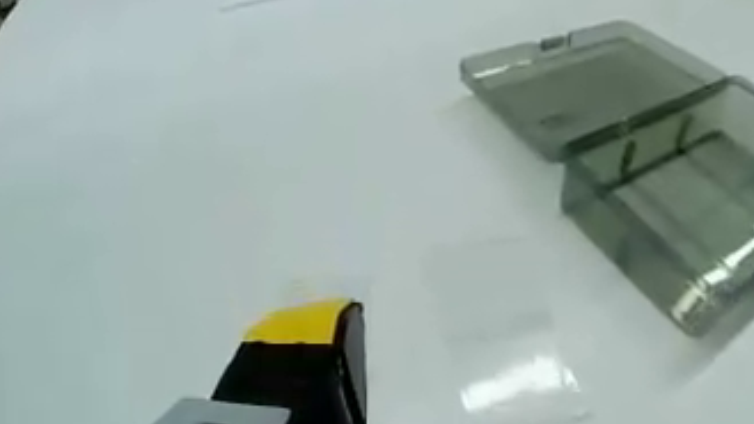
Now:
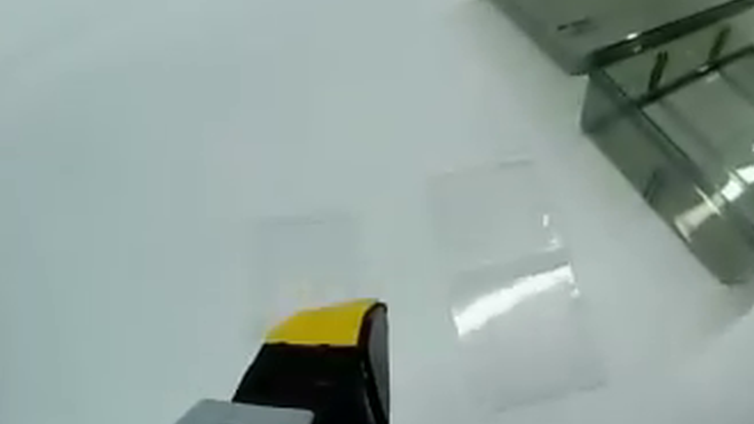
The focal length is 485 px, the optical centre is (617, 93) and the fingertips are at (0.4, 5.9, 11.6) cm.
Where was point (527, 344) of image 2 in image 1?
[514, 390]
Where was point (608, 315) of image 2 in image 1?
[587, 366]
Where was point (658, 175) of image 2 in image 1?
[629, 247]
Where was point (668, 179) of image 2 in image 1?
[638, 250]
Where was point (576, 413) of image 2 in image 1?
out of view
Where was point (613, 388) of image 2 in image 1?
out of view
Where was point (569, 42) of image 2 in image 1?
[549, 134]
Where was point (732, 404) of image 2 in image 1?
out of view
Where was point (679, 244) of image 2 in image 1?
[649, 304]
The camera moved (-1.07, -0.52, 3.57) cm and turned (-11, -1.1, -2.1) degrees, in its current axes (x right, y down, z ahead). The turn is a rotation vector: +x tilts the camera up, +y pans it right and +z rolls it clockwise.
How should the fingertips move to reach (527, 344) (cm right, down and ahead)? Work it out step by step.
Match in image 1: (514, 390)
Lens distortion: too large to triangulate
Depth by eye ~ 16.5 cm
Right of the camera ~ -3.5 cm
Down from the camera ~ 9.6 cm
From the fingertips = (right, down, depth) - fingertips = (-3.5, 9.6, 16.5) - (0.4, 5.9, 11.6) = (-3.9, 3.7, 4.9) cm
Would the fingertips close on that exact spot? no
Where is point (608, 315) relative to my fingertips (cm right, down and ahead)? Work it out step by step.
Match in image 1: (587, 366)
Lens distortion: too large to triangulate
Depth by eye ~ 18.0 cm
Right of the camera ~ -0.4 cm
Down from the camera ~ 8.9 cm
From the fingertips = (right, down, depth) - fingertips = (-0.4, 8.9, 18.0) - (0.4, 5.9, 11.6) = (-0.8, 3.0, 6.4) cm
Would the fingertips close on that exact spot? no
